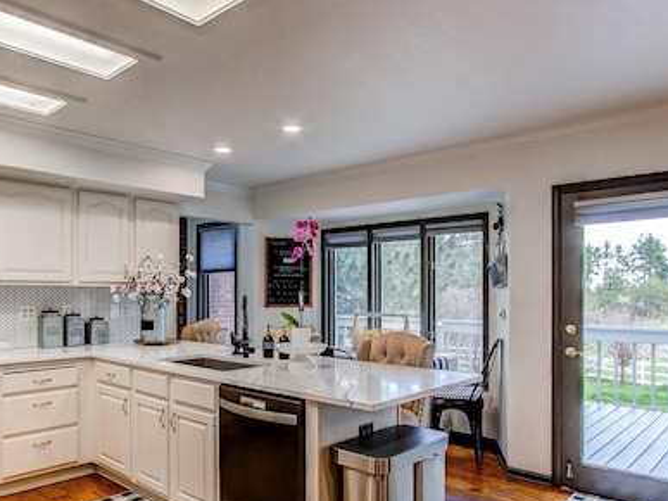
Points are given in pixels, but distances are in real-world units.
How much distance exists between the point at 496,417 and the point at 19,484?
370cm

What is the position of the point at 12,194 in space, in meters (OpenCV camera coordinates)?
(-2.36, -0.41, 3.87)

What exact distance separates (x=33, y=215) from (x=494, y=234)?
380 centimetres

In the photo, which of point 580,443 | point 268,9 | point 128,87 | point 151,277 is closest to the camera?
point 268,9

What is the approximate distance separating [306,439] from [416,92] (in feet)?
6.50

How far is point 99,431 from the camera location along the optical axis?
12.2ft

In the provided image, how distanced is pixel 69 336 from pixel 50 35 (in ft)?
8.38

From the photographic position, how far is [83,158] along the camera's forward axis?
155 inches

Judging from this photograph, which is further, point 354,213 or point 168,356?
point 354,213

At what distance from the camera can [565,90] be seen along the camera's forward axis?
300cm

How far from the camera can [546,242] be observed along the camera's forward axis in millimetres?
3755

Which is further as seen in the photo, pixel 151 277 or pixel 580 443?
pixel 151 277

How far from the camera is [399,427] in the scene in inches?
102

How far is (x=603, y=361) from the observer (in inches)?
139

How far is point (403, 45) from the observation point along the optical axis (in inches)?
96.7

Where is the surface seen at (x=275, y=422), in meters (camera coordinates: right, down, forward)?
(-0.28, 0.81, 2.41)

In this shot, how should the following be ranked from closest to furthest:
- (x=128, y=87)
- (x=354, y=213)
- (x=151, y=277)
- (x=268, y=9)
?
1. (x=268, y=9)
2. (x=128, y=87)
3. (x=151, y=277)
4. (x=354, y=213)

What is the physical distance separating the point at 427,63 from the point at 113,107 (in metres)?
1.96

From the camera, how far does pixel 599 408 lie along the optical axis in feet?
11.6

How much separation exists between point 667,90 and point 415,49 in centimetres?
156

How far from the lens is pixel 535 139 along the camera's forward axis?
12.4 ft

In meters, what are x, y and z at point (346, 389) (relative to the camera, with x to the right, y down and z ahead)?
(0.06, 0.64, 2.35)

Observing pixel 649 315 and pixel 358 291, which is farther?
pixel 358 291
